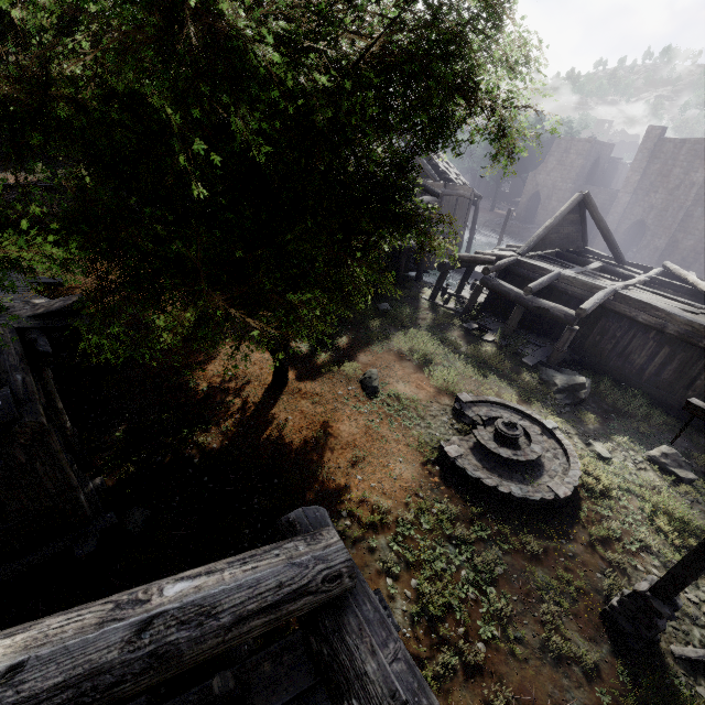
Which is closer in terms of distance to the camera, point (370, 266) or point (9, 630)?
point (9, 630)

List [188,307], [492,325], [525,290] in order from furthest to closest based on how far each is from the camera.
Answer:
[492,325]
[525,290]
[188,307]

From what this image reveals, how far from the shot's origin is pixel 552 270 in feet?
53.8

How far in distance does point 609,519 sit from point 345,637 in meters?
10.1

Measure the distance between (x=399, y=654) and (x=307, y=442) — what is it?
7.74 metres

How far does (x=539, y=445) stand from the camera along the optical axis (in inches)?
395

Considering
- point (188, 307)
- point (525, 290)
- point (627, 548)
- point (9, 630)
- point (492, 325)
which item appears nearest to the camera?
point (9, 630)

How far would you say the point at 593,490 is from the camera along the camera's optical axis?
994cm

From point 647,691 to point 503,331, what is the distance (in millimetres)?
12401

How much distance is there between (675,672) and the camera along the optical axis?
6.48 metres

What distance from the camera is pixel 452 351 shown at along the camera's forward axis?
15516mm

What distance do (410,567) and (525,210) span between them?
163 feet

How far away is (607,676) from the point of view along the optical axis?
6297 millimetres

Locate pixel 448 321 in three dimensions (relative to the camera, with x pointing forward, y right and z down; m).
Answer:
(17.22, 4.71, -1.53)

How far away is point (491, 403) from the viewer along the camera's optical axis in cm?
1209

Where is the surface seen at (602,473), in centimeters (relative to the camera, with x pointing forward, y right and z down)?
(1027, 727, 352)

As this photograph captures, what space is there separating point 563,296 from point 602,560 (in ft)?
38.0

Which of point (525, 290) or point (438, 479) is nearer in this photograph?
point (438, 479)

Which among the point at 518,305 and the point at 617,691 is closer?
the point at 617,691

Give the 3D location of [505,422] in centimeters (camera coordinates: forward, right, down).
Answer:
(1038, 449, 206)

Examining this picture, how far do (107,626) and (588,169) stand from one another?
175 feet

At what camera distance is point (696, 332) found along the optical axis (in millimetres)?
13008

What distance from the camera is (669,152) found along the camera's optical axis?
111ft
